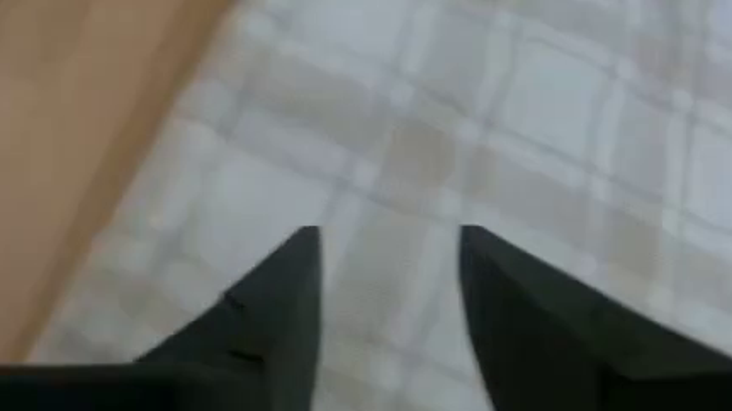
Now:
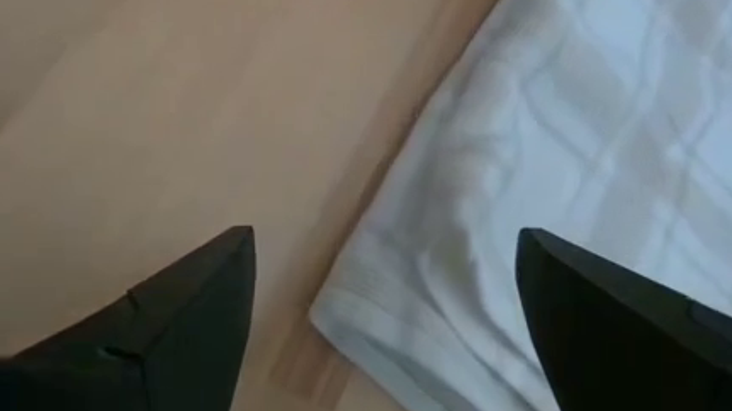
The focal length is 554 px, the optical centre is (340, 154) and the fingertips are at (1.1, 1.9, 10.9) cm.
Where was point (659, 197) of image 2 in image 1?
[442, 189]
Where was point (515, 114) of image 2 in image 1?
[210, 164]
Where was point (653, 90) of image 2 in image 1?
[412, 76]
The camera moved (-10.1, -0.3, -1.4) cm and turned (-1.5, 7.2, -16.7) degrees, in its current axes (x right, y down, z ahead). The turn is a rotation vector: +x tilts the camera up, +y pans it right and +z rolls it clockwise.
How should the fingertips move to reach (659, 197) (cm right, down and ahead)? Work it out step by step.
Same point in image 1: (442, 189)
Lens distortion: small
Without the rotation = (442, 189) rotated by (1.5, -7.2, 16.7) degrees = (360, 192)
Shift in x = 360 − 659 = -299 px
Pixels from centre = 360 − 340 = 20 px
Depth = (focal length × move right − pixels from centre × move ahead) / shift = (554 × (-10.1) − 20 × (-1.4)) / (-299) = (-5595.4 − (-28)) / (-299) = -5567.4 / (-299) = 18.6 cm
Right of the camera = (x − centre x) × depth / focal length = (659 − 340) × 18.6 / 554 = 10.7 cm
Down from the camera = (y − centre y) × depth / focal length = (197 − 154) × 18.6 / 554 = 1.4 cm
Offset = (right, down, depth) − fingertips = (10.7, 1.4, 18.6) − (1.1, 1.9, 10.9) = (9.6, -0.5, 7.7) cm
Between the fingers? no
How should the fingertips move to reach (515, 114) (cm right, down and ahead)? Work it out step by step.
Same point in image 1: (210, 164)
Lens distortion: small
Without the rotation = (210, 164) rotated by (1.5, -7.2, 16.7) degrees = (140, 100)
Shift in x = 140 − 515 = -375 px
Pixels from centre = 140 − 340 = -200 px
Depth = (focal length × move right − pixels from centre × move ahead) / shift = (554 × (-10.1) − (-200) × (-1.4)) / (-375) = (-5595.4 − 280) / (-375) = -5875.4 / (-375) = 15.7 cm
Right of the camera = (x − centre x) × depth / focal length = (515 − 340) × 15.7 / 554 = 5.0 cm
Down from the camera = (y − centre y) × depth / focal length = (114 − 154) × 15.7 / 554 = -1.1 cm
Offset = (right, down, depth) − fingertips = (5.0, -1.1, 15.7) − (1.1, 1.9, 10.9) = (3.9, -3.0, 4.8) cm
Between the fingers? no
